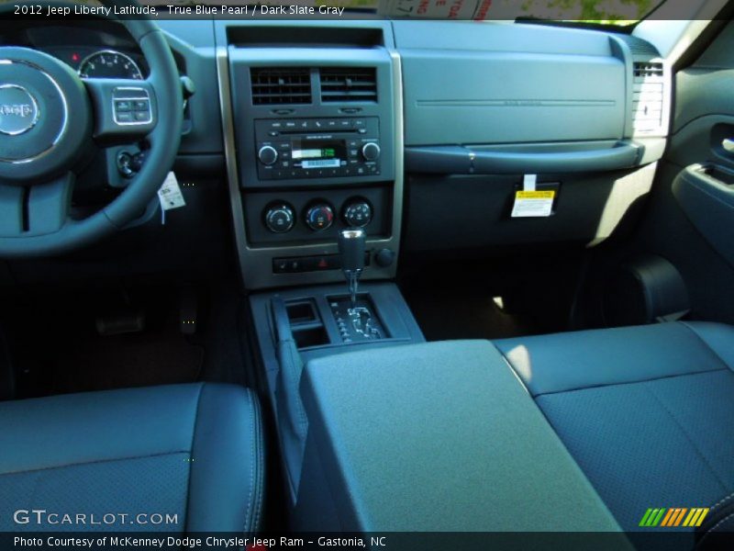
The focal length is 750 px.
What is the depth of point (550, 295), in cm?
143.0
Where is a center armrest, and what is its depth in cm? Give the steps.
Pixel: (437, 445)
Endpoints: (305, 407), (616, 522)
Span in pixels = √((616 - 305)² + (522 - 407)²) = 332 px
Actual span ≈ 28.4 cm
Distance from the camera = focal length · actual span / span in pixels = 750 · 28.4 / 332 = 64.2 cm
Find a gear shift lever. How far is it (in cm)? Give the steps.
Pixel: (352, 258)
Endpoints: (352, 230), (352, 307)
Span in pixels = 307 - 230 = 77 px
Actual span ≈ 10.4 cm
Distance from the camera = focal length · actual span / span in pixels = 750 · 10.4 / 77 = 101.3 cm
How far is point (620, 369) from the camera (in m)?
0.863
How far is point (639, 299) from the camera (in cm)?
121.2
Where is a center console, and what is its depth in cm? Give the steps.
Pixel: (311, 148)
Endpoints: (305, 30), (316, 282)
Span in pixels = √((316 - 305)² + (282 - 30)²) = 252 px
Actual span ≈ 34.2 cm
Distance from the camera = focal length · actual span / span in pixels = 750 · 34.2 / 252 = 101.8 cm
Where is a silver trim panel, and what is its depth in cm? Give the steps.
Pixel: (266, 255)
Endpoints: (224, 46), (317, 283)
Span in pixels = √((317 - 224)² + (283 - 46)²) = 255 px
Actual span ≈ 36.1 cm
Distance from the camera = focal length · actual span / span in pixels = 750 · 36.1 / 255 = 106.2 cm
